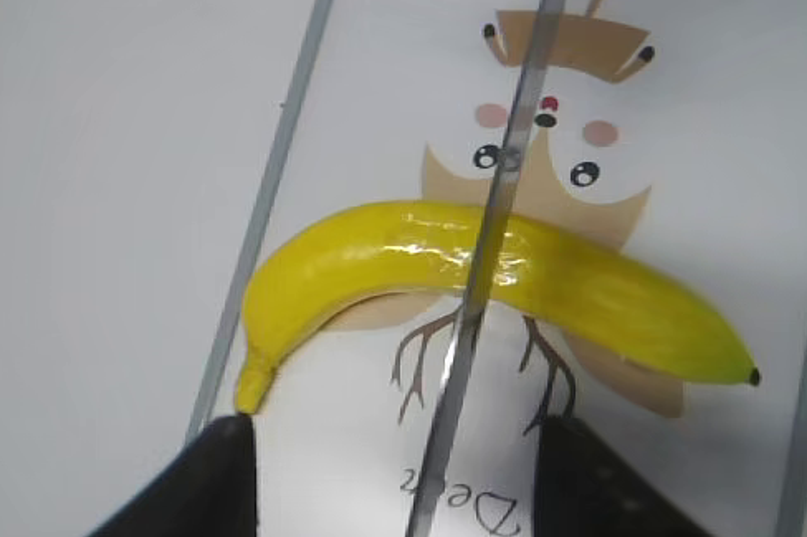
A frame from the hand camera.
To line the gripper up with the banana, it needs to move 0.7 cm to the left.
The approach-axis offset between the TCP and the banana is 16.9 cm.
